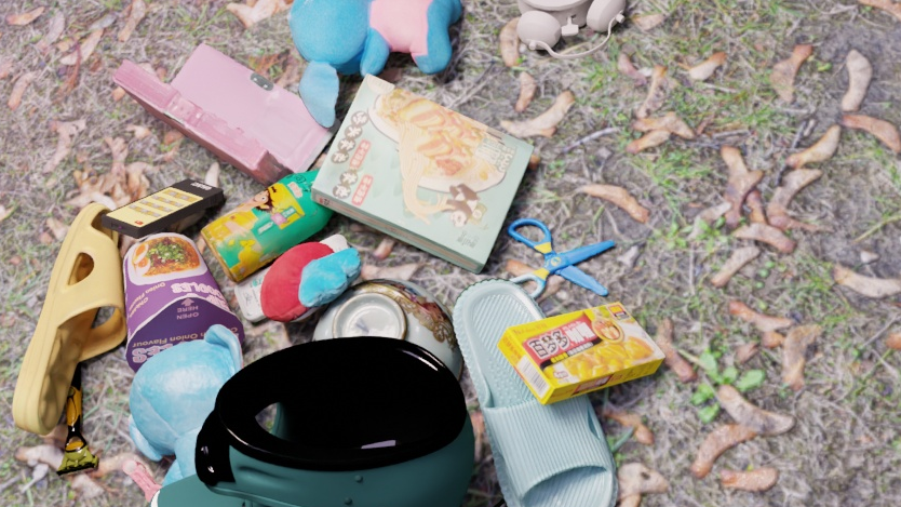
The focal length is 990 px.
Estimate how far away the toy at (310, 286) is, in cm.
99.1
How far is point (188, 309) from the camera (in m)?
0.98
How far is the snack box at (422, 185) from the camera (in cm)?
102.9
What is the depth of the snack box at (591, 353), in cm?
91.5
